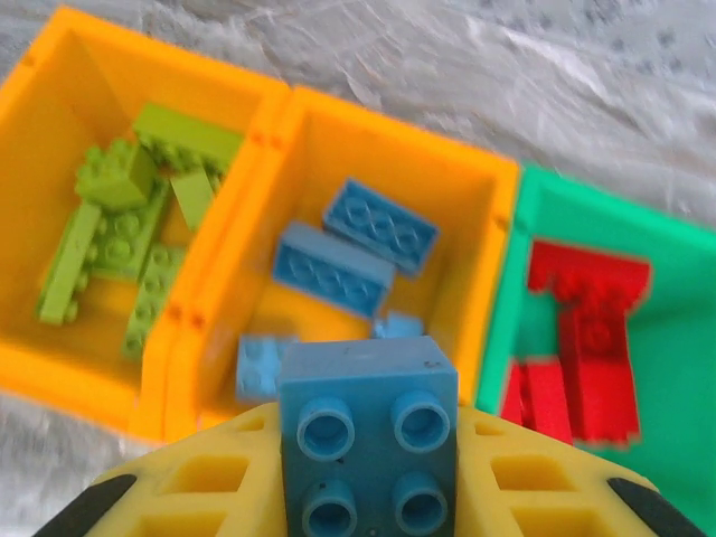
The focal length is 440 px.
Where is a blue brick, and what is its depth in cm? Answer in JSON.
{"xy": [369, 430], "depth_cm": 6.9}
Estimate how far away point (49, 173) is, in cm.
22.6
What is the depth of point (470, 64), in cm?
33.4
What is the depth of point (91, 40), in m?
0.21
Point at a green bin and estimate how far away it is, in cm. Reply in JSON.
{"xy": [610, 215], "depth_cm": 21.7}
